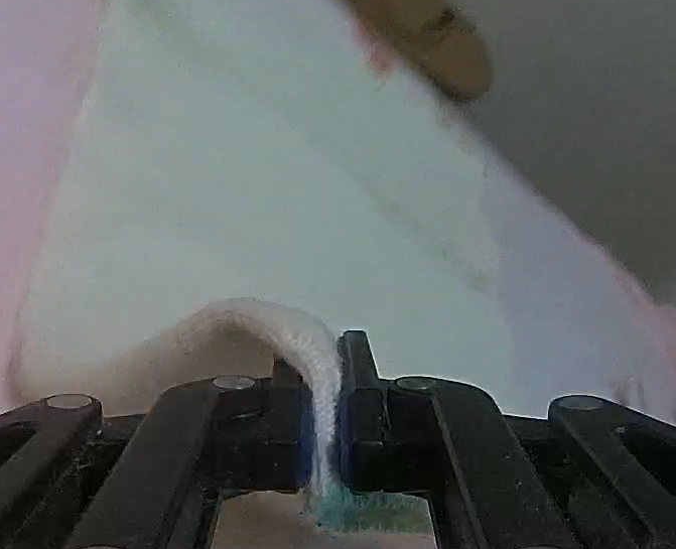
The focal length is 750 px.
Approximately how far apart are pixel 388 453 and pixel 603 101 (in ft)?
5.29

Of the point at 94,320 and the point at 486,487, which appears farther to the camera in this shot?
the point at 94,320

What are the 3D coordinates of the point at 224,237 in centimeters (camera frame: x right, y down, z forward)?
(-5.3, -1.7, 34.7)

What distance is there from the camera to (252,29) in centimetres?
47.3

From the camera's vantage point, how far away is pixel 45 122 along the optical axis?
0.930 ft

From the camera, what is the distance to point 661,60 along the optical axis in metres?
1.48

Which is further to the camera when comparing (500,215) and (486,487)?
(500,215)

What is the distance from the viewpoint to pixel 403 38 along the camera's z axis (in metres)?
1.03

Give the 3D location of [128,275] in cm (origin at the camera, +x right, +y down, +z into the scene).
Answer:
(-8.1, 0.2, 28.6)

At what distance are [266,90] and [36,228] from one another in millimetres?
224

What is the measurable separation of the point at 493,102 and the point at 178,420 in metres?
1.55

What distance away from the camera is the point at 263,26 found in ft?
1.60

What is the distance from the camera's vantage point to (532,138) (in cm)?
162.6

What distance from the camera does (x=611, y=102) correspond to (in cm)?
155.8

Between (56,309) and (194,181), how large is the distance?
0.391ft

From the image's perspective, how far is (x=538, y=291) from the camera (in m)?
0.70

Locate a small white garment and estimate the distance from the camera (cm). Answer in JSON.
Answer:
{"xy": [261, 156], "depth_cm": 40.8}

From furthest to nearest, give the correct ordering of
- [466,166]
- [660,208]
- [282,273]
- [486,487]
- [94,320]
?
[660,208], [466,166], [282,273], [94,320], [486,487]
